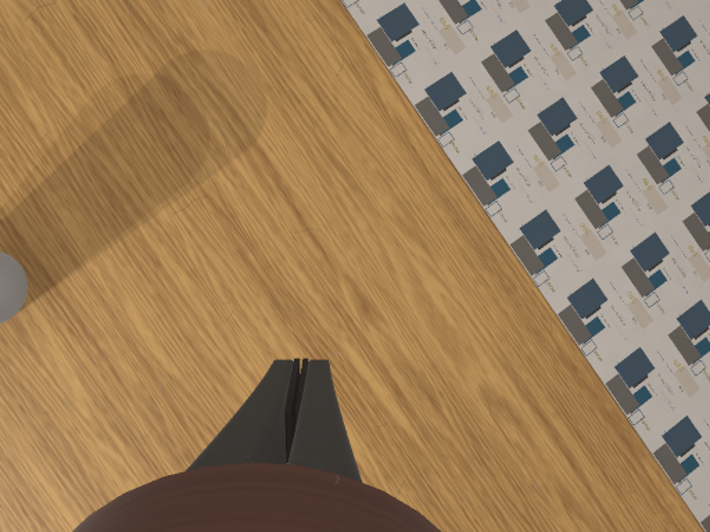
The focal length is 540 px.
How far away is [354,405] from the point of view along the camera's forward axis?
34.9 centimetres

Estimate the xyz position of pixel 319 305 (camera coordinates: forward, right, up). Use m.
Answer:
(0.352, -0.023, -0.026)

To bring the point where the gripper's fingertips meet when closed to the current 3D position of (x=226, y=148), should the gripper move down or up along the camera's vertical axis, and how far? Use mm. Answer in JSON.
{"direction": "up", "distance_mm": 108}

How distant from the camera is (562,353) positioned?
0.367m

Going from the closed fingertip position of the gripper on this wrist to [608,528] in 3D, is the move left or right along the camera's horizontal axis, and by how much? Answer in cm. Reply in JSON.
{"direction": "right", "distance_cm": 18.6}

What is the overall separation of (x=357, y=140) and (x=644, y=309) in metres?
1.271

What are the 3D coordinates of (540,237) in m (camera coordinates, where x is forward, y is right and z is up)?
(1.359, 0.470, 0.072)

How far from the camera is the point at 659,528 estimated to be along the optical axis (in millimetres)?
366

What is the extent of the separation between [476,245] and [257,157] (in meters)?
0.159

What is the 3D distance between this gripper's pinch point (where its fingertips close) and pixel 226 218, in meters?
0.225

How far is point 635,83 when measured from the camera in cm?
141.8

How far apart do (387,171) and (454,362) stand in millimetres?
136

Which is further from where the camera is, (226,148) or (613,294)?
(613,294)

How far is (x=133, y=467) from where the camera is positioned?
33.2cm

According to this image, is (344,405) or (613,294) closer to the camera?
(344,405)

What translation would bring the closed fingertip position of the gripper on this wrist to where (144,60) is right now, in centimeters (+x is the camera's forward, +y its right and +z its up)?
(20.6, -12.3, 16.6)

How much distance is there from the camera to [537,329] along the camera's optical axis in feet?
1.203

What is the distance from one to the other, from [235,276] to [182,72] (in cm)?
13.9

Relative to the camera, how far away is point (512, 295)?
366mm

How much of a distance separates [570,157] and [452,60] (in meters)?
0.393

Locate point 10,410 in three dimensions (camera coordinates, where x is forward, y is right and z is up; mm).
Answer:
(327, -210, -88)

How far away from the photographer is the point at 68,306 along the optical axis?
0.334m

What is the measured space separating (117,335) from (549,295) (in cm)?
120.0

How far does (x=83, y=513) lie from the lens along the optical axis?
327 mm
